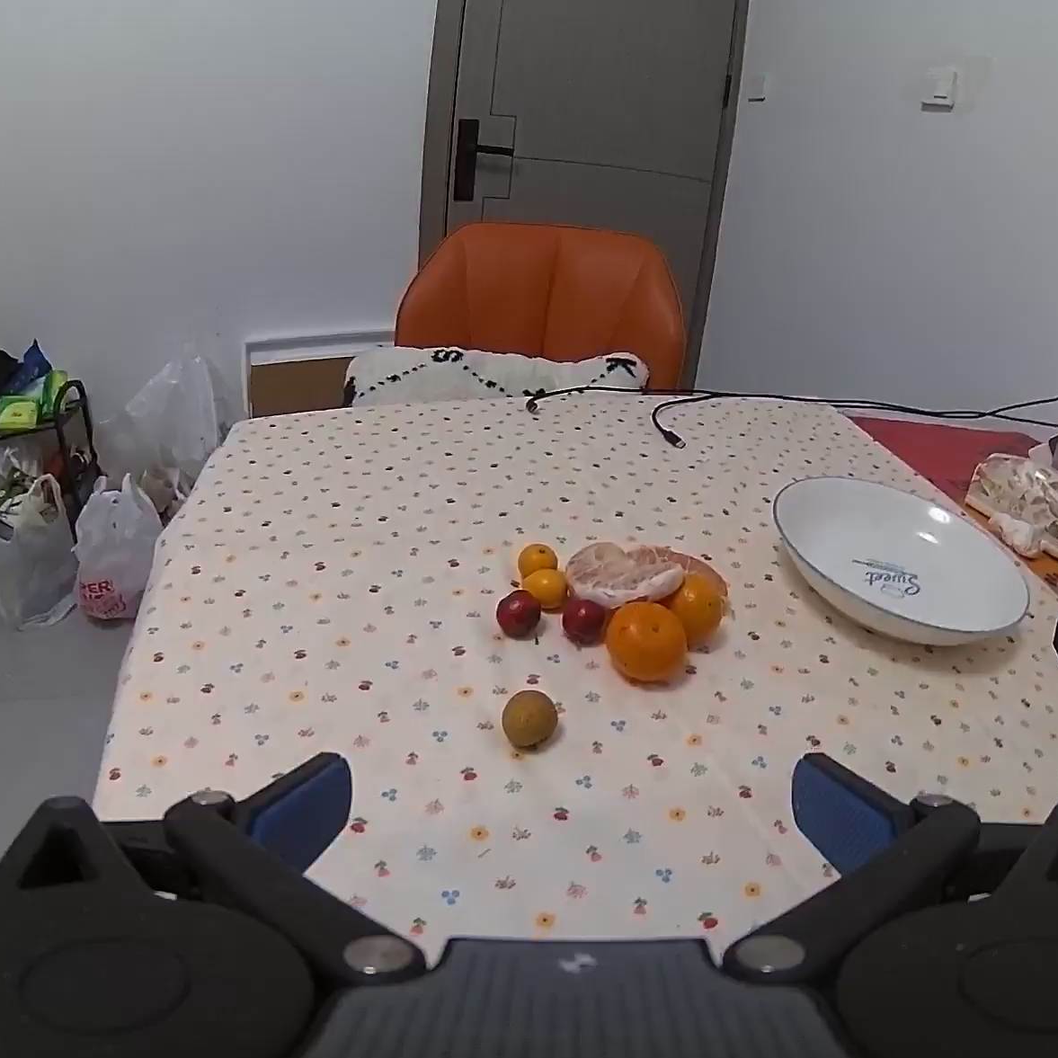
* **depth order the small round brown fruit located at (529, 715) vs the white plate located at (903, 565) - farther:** white plate
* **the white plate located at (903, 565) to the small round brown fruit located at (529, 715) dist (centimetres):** 34.2
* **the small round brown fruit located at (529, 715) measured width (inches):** 1.1
